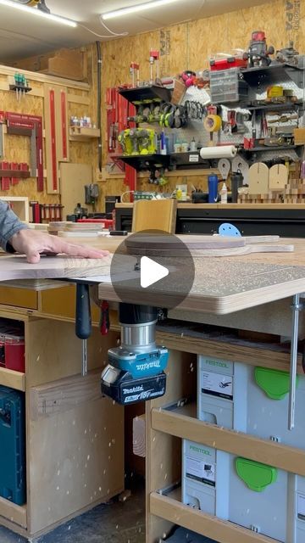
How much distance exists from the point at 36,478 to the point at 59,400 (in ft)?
0.95

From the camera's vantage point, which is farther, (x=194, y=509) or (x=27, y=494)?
(x=27, y=494)

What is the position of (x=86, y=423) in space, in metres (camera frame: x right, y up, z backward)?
(-0.25, -0.59, -2.17)

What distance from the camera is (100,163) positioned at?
21.1ft

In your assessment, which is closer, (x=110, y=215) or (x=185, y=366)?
(x=185, y=366)

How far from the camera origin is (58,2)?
16.6 ft

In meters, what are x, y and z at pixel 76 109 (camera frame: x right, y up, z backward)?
(-0.86, 1.83, -6.36)

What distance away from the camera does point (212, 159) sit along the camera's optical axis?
5.03 m

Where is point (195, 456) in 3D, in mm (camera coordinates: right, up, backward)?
(116, -502, -1522)

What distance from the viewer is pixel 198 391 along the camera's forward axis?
1507 millimetres

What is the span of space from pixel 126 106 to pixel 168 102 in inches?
27.4

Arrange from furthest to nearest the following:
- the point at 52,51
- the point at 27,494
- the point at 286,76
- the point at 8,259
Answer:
1. the point at 52,51
2. the point at 286,76
3. the point at 27,494
4. the point at 8,259

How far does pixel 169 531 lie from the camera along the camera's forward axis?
1.63 meters

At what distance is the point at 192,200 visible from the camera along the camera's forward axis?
411 centimetres

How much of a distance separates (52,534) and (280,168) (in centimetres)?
245

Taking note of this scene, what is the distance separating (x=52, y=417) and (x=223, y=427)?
819mm

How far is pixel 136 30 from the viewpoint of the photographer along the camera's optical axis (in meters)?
5.88

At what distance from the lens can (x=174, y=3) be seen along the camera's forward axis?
505 cm

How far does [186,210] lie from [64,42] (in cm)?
391

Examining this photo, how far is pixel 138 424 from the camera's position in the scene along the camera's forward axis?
2.30 m

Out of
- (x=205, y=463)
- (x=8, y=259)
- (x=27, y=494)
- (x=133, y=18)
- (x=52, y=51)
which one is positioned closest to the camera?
(x=8, y=259)

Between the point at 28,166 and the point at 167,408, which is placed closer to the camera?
the point at 167,408

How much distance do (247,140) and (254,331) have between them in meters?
3.60
